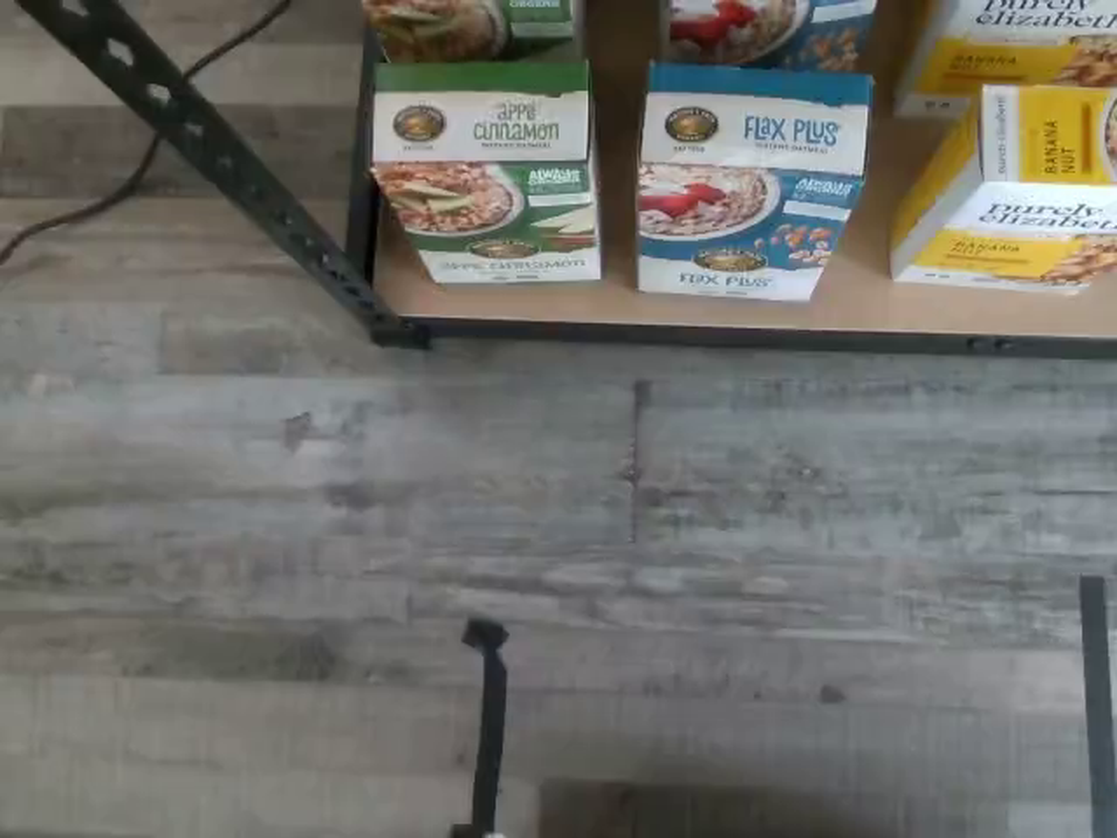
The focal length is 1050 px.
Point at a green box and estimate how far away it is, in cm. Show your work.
Pixel: (486, 175)
Endpoints: (372, 175), (594, 170)
Size in the image = √((594 - 372)² + (175 - 170)²) = 222 px
Actual size ≈ 12.7 cm
Distance = focal length × actual size / size in the image = 1050 × 12.7 / 222 = 60.1 cm
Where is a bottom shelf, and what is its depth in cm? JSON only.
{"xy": [751, 334], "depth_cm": 79.8}
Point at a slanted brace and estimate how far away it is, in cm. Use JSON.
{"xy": [212, 147], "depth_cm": 50.1}
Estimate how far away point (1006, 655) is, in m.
0.80
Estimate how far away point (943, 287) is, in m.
0.77
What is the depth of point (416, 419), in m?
0.86
